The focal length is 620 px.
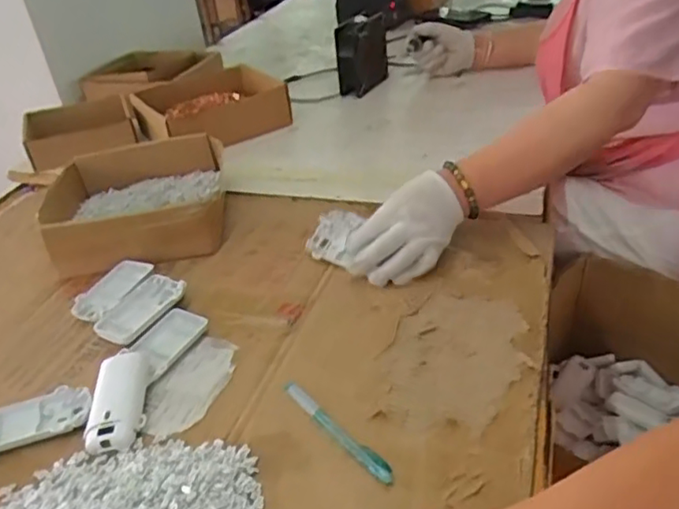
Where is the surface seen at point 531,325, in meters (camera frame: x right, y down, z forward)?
(0.179, 0.066, 0.579)

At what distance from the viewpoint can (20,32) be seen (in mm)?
987

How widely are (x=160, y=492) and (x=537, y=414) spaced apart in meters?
0.294

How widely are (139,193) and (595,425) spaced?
0.670 m

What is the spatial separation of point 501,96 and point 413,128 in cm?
15.5

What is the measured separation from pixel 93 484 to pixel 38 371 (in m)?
0.193

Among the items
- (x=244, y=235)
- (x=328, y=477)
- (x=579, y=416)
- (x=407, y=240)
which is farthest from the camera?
(x=579, y=416)

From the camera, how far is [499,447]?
46.9 centimetres

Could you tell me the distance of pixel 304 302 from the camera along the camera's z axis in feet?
2.091

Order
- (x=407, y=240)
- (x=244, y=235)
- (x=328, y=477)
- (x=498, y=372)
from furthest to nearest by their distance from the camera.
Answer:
(x=244, y=235), (x=407, y=240), (x=498, y=372), (x=328, y=477)

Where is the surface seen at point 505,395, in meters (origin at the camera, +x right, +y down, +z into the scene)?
(0.138, 0.117, 0.515)

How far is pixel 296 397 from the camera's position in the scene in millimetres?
512

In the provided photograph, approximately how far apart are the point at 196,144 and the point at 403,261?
1.145 feet

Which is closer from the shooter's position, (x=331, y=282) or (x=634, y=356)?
(x=331, y=282)

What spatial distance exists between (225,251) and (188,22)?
900 millimetres

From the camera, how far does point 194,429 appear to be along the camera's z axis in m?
0.503

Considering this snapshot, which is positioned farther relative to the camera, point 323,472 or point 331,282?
point 331,282

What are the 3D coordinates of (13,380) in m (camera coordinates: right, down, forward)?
(-0.306, 0.119, 0.582)

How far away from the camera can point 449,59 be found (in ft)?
3.376

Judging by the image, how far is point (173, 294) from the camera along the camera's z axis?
621mm

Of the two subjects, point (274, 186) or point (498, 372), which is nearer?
point (498, 372)

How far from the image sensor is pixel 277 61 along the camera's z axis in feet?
4.021

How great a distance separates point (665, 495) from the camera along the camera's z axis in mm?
340
